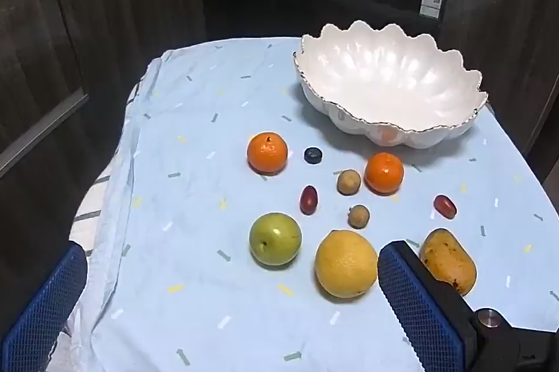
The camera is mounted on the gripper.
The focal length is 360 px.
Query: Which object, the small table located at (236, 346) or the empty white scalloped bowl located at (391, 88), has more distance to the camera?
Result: The empty white scalloped bowl
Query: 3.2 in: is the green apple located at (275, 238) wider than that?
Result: Nope
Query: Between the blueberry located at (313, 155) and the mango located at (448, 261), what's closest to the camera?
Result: The mango
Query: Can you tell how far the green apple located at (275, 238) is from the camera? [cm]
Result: 29.5 cm
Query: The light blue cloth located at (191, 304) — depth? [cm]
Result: 28.9 cm
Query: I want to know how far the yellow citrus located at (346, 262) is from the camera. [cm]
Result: 26.3 cm
